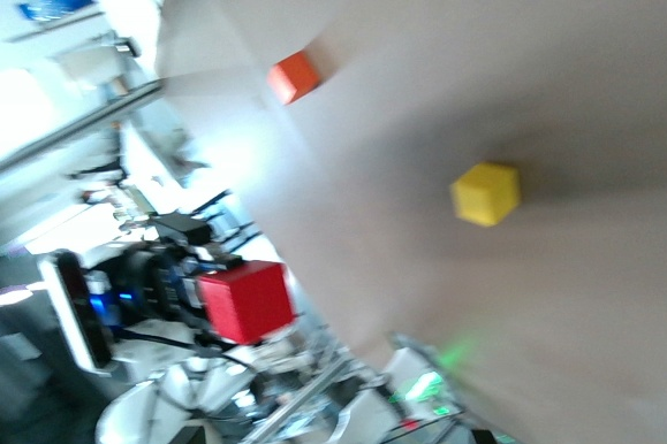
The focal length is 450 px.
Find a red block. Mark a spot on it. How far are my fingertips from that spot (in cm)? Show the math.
Where the fingertips would meet: at (342, 439), depth ≈ 16.4 cm
Red block: at (293, 77), depth ≈ 67.5 cm
Forward = object depth − fingertip depth = 67.5 − 16.4 = 51.1 cm
Right of the fingertips ≈ -10.8 cm
Down from the fingertips ≈ -36.5 cm
Straight-line distance = √(forward² + right² + down²) = √(51.1² + (-10.8)² + (-36.5)²) = 63.7 cm
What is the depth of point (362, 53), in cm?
56.5
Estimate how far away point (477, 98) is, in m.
0.470
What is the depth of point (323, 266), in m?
1.279
